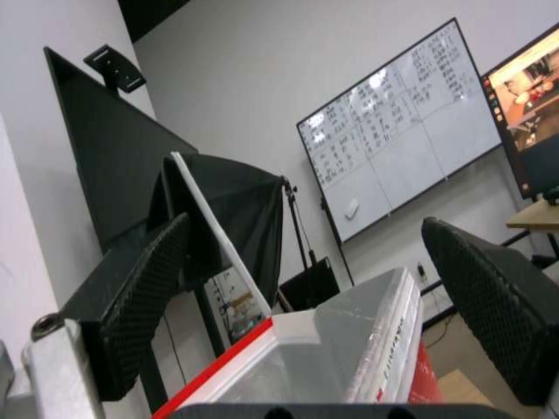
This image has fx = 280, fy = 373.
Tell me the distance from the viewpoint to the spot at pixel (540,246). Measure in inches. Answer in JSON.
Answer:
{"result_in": 100.7}
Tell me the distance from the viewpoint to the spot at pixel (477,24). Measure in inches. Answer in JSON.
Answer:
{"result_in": 99.1}
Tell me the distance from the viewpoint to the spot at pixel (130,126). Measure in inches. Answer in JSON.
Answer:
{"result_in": 40.2}
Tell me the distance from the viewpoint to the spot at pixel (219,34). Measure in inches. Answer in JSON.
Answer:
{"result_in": 112.9}
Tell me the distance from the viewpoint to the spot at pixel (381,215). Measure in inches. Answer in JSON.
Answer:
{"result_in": 95.4}
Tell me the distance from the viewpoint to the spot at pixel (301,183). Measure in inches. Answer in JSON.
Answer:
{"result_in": 107.4}
